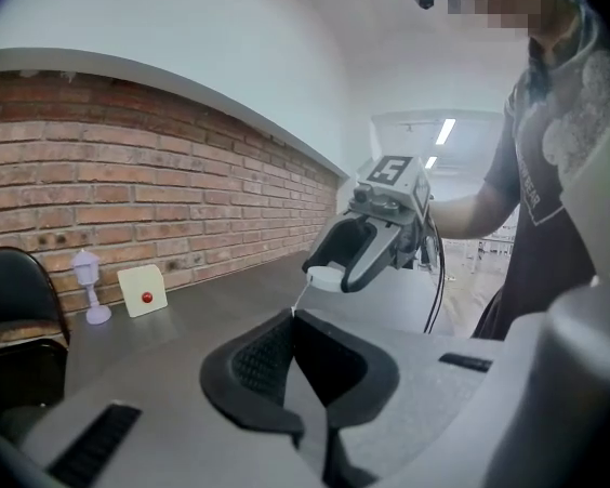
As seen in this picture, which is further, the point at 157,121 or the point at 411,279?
the point at 411,279

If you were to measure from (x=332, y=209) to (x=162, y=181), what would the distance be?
1.469 m

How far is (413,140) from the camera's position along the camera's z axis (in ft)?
8.309

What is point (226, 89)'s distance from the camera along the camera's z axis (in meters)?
0.376

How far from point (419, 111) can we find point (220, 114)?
192.7 cm

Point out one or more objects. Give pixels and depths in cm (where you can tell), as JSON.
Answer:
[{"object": "tape measure", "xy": [327, 275], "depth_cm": 18.1}, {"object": "brick wall", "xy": [110, 174]}]

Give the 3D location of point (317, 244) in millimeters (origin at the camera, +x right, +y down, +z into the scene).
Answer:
(17, 0, 224)

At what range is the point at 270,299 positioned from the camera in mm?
517

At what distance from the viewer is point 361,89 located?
1.372m

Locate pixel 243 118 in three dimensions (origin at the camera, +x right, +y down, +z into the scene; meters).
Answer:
(-0.252, -0.529, 0.545)

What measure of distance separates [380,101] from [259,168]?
1.696m

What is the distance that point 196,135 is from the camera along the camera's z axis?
0.452 metres

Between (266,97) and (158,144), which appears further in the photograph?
(266,97)

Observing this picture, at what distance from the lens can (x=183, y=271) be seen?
50.1cm

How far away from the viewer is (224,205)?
617mm

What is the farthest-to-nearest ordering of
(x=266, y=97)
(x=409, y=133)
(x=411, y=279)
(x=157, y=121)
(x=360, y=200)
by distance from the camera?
(x=409, y=133) > (x=411, y=279) > (x=266, y=97) > (x=157, y=121) > (x=360, y=200)

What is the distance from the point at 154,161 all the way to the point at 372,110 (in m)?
1.992

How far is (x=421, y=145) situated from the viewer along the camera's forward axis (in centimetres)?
259.0
